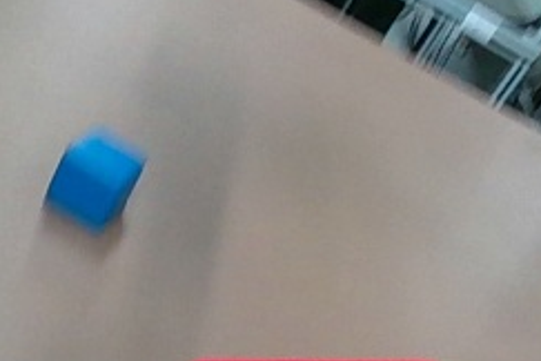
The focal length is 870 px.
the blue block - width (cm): 5.6
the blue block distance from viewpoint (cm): 65.0
